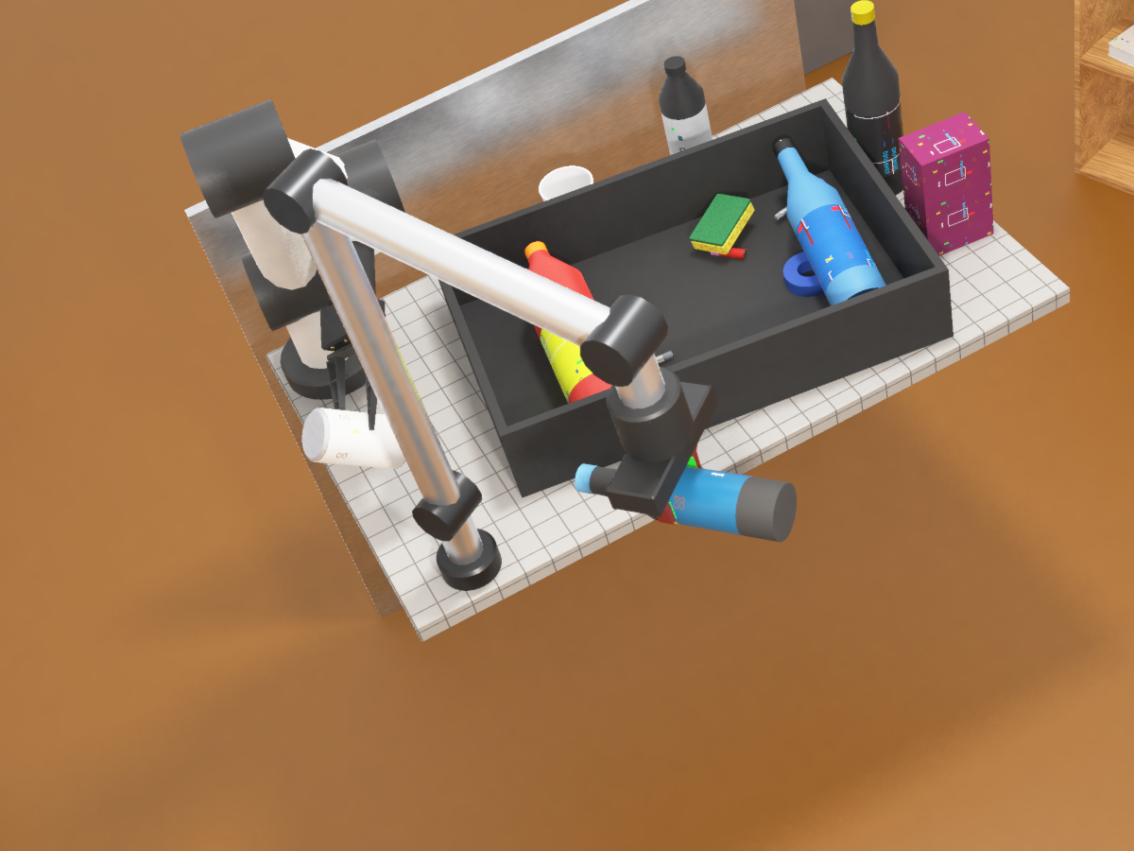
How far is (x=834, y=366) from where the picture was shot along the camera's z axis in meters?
2.307

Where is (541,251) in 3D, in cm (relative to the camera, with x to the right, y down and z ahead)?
(-3.4, -23.8, 246.3)

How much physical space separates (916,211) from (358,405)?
0.805 meters

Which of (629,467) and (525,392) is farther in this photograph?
(525,392)

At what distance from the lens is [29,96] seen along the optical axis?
4.635 metres

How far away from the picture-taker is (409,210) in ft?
8.842

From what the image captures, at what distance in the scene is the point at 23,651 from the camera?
3.356m

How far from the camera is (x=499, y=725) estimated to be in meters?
3.021

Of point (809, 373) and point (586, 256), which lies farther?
point (586, 256)

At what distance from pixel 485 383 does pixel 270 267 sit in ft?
1.053

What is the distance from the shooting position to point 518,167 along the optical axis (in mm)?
2736

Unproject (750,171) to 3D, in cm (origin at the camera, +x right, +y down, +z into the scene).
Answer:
(26.3, -36.2, 255.8)

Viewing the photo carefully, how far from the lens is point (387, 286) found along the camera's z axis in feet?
9.078

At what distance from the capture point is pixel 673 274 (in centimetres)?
252.0

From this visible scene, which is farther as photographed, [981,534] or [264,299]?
[981,534]

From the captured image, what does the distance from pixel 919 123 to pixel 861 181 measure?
1458mm

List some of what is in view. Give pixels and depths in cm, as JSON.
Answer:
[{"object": "box", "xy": [948, 182], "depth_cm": 235.1}, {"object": "bottle", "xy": [826, 231], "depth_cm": 237.4}]

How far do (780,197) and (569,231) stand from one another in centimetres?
31.2
